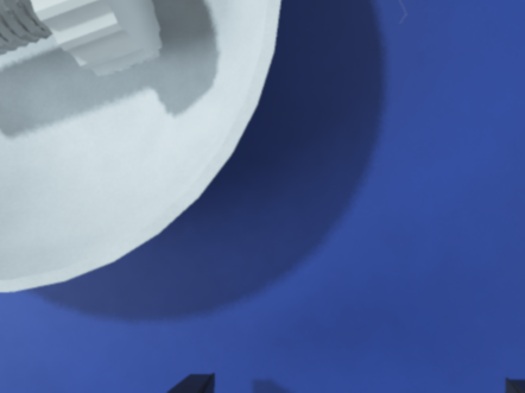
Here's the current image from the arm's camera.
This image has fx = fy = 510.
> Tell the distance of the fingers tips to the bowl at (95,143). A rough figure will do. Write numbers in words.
Eleven centimetres.
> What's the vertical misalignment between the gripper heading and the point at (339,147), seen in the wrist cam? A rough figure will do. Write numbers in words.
Up seven centimetres.
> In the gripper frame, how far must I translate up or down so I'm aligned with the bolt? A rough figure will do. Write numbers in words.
Up ten centimetres.
